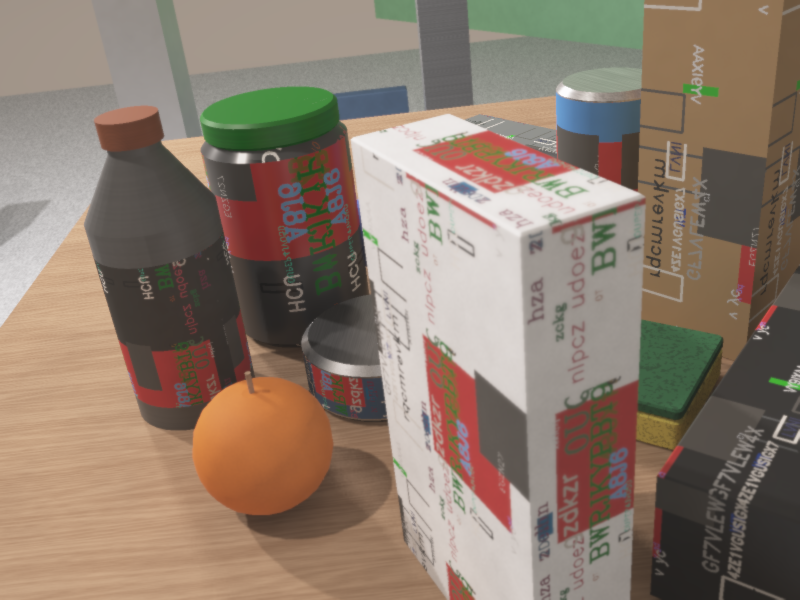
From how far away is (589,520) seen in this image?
0.830 ft

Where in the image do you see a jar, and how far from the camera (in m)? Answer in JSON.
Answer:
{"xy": [285, 207], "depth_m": 0.466}

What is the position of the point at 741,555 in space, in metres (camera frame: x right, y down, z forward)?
(0.117, 0.087, 0.290)

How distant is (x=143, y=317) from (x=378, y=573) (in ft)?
0.56

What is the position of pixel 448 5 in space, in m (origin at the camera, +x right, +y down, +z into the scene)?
(0.115, -0.697, 2.005)

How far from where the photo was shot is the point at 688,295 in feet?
1.51

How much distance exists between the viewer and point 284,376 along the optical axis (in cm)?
48.8

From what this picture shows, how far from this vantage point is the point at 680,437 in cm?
39.2

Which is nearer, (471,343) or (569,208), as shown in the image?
(569,208)

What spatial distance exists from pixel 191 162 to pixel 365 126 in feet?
0.61

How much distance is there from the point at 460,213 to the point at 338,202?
267 mm

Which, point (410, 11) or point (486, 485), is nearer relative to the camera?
point (486, 485)

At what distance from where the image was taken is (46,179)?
3414mm

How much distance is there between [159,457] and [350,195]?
181mm

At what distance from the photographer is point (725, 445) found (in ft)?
1.00

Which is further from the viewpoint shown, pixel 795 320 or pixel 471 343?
pixel 795 320

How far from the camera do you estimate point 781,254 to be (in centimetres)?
44.5

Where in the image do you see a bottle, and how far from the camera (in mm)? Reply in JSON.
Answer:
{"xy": [164, 272], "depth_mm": 408}

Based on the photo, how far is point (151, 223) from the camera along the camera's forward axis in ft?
1.31
